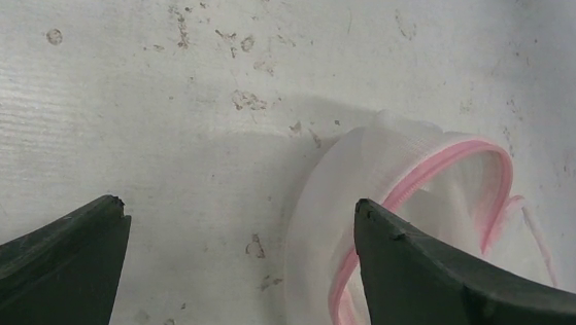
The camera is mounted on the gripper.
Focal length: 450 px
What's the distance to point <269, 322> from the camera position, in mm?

Depth: 244 mm.

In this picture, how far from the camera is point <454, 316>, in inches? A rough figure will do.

Maybe 3 in.

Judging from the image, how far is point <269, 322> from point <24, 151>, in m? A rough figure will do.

I'd say 0.15 m.

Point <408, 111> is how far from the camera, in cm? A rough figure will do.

It's about 33 cm away.

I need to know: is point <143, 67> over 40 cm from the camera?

nope

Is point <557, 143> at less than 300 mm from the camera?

nope

